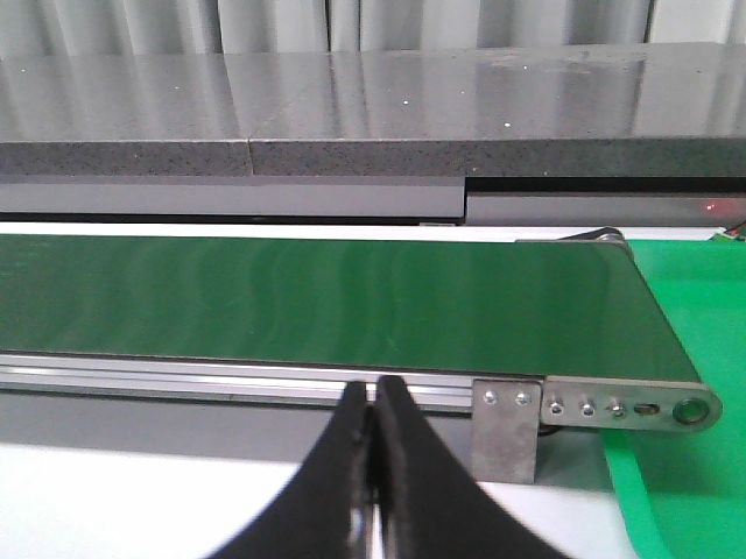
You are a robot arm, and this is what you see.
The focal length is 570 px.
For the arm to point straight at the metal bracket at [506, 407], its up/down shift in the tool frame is 10.0 centimeters down.
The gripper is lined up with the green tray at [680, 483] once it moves 16.2 centimeters right and 14.6 centimeters down.
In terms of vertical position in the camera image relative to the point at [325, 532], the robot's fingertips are further up.
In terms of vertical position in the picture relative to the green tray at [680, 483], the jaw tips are further up.
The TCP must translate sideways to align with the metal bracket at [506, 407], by 6.6 centimeters right.
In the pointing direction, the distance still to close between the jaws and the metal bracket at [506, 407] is 15.3 centimeters.
